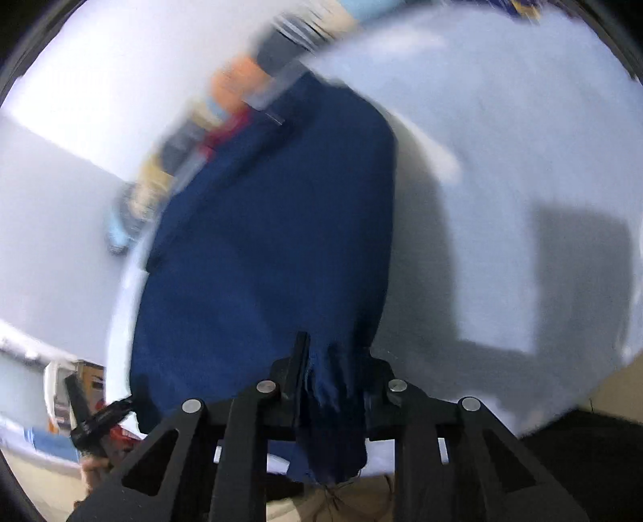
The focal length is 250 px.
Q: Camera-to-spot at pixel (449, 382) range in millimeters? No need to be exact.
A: about 105 mm
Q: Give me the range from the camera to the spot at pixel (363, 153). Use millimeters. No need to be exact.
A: about 172 mm
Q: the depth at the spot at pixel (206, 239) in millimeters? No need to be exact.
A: about 280 mm
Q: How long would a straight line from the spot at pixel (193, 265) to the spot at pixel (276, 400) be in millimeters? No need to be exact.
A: about 262 mm
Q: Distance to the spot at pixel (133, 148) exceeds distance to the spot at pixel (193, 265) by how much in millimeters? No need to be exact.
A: about 651 mm
